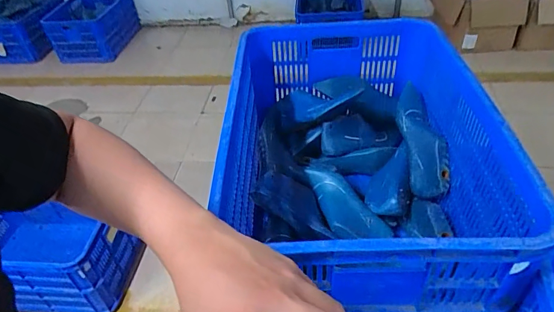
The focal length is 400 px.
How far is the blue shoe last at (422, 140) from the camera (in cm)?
84.4
